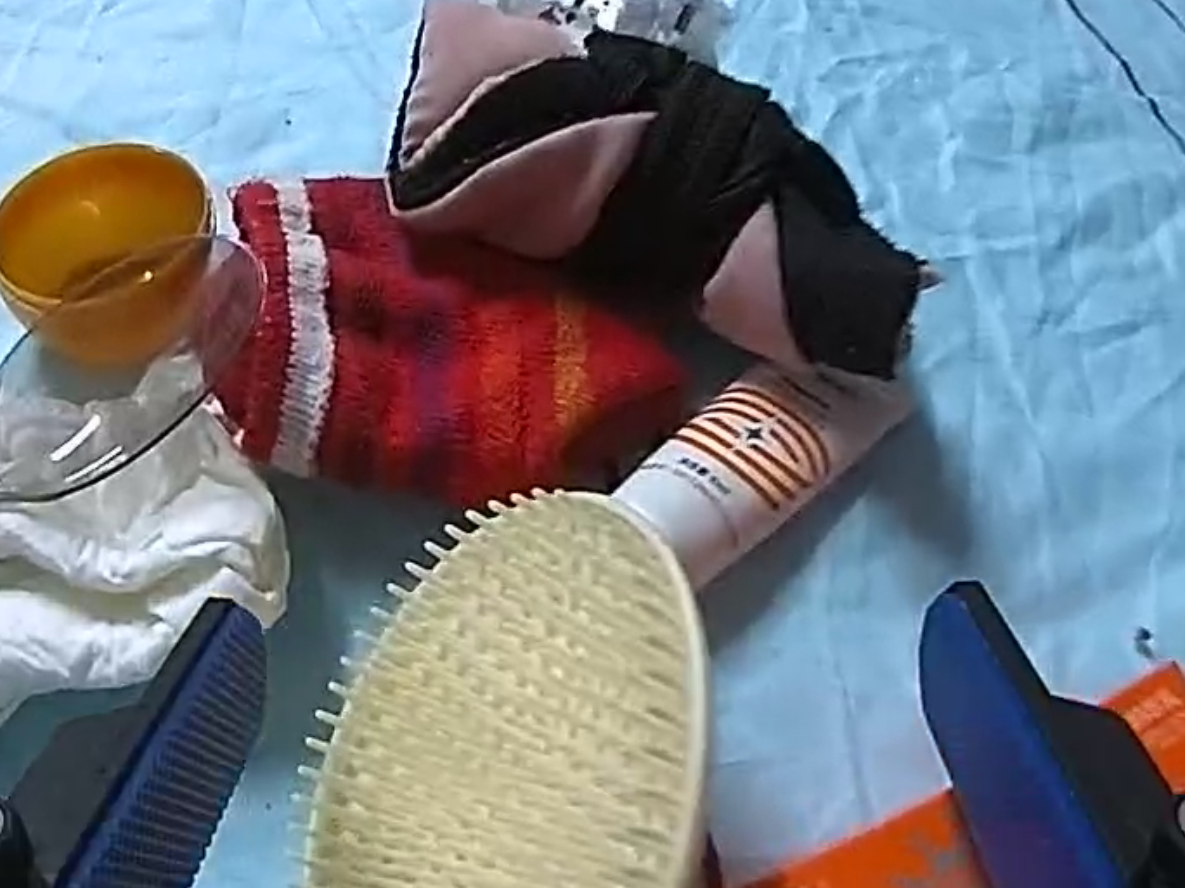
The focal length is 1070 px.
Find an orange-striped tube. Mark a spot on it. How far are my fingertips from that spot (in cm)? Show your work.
Where the fingertips would meet: at (583, 617), depth ≈ 13.1 cm
Orange-striped tube: at (754, 461), depth ≈ 16.4 cm
Forward = object depth − fingertip depth = 16.4 − 13.1 = 3.3 cm
Right of the fingertips ≈ 2.6 cm
Down from the fingertips ≈ -1.6 cm
Distance = √(forward² + right² + down²) = √(3.3² + 2.6² + (-1.6)²) = 4.5 cm
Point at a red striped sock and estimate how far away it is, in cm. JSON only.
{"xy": [425, 357], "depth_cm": 16.3}
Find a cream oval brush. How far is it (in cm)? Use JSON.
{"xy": [511, 807], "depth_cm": 10.5}
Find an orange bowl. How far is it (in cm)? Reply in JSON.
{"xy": [96, 248], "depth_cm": 17.5}
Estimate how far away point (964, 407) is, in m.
0.192
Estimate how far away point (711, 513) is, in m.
0.155
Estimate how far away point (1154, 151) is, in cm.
25.4
